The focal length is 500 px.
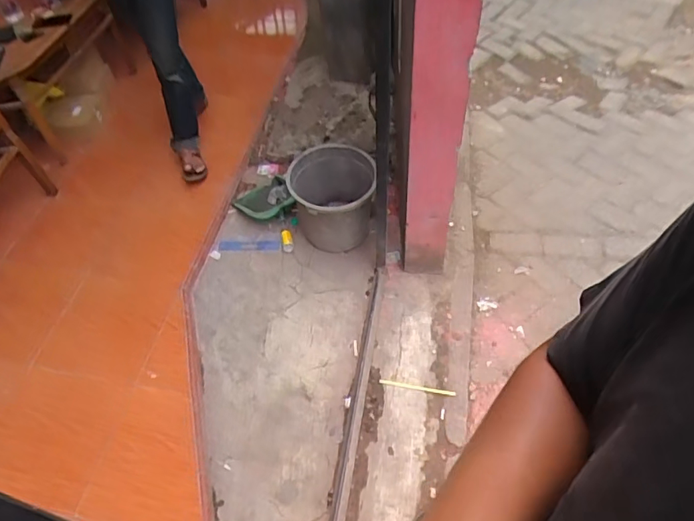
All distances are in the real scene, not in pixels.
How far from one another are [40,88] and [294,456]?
1.670 metres

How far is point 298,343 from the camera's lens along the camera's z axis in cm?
169.4

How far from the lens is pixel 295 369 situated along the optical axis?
5.452 ft

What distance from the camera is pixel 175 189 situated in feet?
6.573

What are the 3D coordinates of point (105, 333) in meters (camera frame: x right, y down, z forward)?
(-0.806, 0.245, 1.655)

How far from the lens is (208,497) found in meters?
1.423

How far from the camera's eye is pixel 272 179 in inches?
80.35

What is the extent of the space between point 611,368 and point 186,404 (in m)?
1.450

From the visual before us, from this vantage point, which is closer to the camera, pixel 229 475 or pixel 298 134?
pixel 229 475

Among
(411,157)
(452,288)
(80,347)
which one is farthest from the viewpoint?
(452,288)

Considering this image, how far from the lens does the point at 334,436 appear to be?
151.1cm

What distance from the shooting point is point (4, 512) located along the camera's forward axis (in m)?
0.191

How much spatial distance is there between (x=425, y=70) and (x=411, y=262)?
920mm

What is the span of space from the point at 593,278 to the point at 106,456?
1744 millimetres

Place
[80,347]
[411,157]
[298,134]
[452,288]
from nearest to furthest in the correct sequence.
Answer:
[411,157] < [80,347] < [452,288] < [298,134]

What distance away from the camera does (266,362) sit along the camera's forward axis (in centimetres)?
167.4

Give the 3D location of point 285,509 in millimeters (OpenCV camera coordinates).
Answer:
(-174, 703, 1403)

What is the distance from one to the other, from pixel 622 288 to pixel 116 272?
1911mm

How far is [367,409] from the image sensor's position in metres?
1.556

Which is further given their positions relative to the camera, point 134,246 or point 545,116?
point 545,116

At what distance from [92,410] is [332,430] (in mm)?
746

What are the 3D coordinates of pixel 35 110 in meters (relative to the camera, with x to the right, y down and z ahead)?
(-1.214, -0.582, 1.929)

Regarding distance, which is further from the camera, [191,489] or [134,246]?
[134,246]
